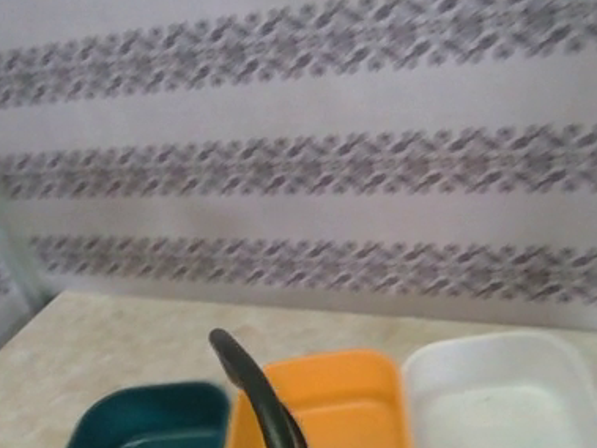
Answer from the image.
Prompt: How far into the scene is the point at (129, 281), counting from the camera?
Response: 91.5 centimetres

Prompt: dist the point at (323, 377) to the point at (129, 281)?
Response: 40.4 centimetres

Prompt: how far is it the point at (366, 221) to the point at (122, 48)
Response: 33.8 centimetres

